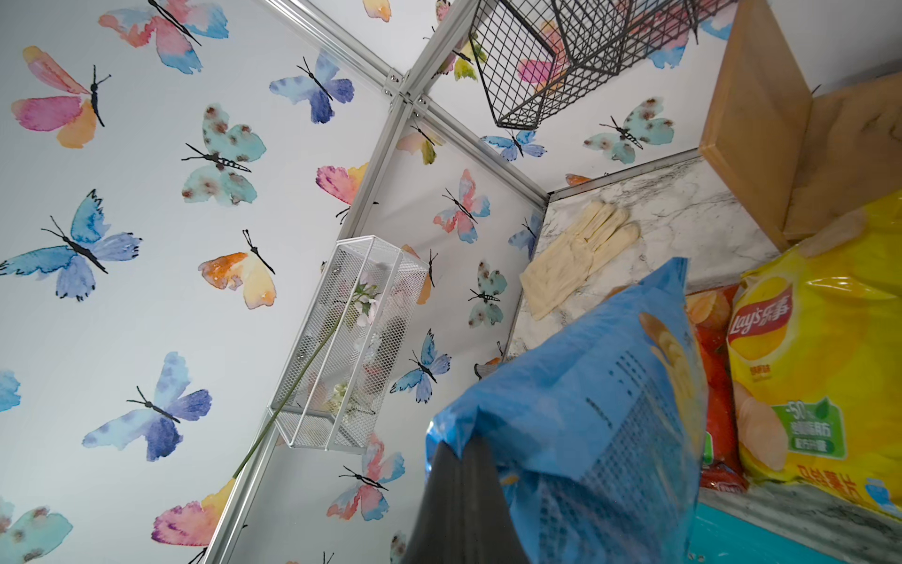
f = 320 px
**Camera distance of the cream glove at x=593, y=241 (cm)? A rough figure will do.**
About 58 cm

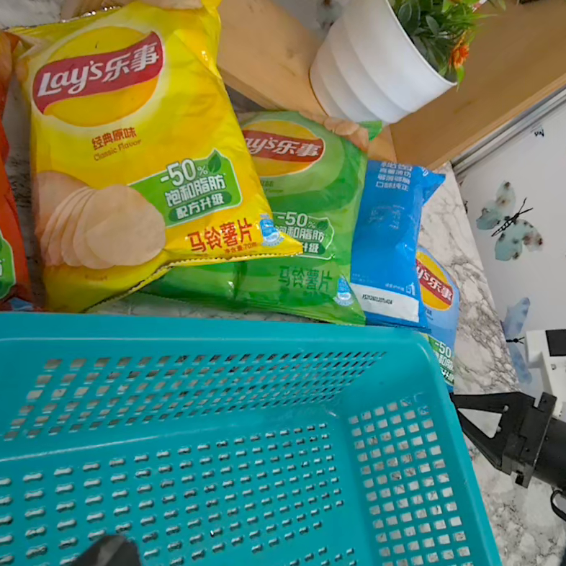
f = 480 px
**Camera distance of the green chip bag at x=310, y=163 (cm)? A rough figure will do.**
About 38 cm

